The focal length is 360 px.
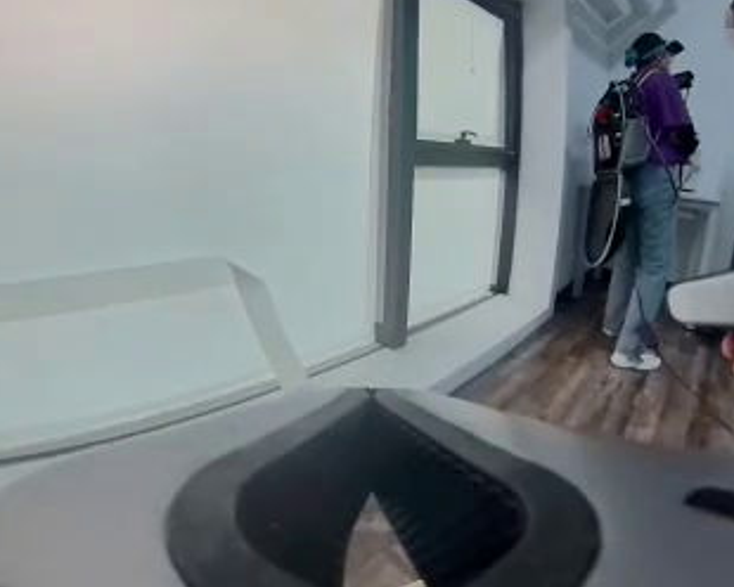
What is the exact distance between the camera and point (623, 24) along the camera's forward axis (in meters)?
1.814

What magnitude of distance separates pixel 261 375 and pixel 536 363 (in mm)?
1162

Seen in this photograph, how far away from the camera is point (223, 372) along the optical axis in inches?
44.44

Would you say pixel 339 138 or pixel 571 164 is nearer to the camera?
pixel 339 138

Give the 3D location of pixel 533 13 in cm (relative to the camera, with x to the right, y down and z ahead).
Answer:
(94.9, -149.8, 146.1)

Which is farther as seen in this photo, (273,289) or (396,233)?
(396,233)

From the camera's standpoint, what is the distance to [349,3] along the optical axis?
98.0cm

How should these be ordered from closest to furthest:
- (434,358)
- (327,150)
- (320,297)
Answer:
(327,150)
(320,297)
(434,358)

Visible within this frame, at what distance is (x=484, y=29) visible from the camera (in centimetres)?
143.0

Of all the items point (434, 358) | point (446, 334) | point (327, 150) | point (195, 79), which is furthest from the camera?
point (446, 334)

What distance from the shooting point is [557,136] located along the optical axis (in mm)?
1612

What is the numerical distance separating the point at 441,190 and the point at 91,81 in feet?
4.502

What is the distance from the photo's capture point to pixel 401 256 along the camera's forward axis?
1379mm

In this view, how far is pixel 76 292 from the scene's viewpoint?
776 millimetres

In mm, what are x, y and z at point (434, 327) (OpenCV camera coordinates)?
(317, 167, 1697)

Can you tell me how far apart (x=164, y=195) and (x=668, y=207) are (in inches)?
81.93

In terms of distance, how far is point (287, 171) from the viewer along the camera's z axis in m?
1.061

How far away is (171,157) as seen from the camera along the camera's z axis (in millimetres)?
825

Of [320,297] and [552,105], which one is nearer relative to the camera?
[320,297]

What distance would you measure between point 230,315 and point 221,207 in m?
0.341

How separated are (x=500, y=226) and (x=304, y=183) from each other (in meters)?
1.295

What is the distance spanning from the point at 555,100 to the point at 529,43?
0.375 metres

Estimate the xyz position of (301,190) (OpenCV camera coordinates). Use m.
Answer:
(-0.214, -0.331, 1.113)
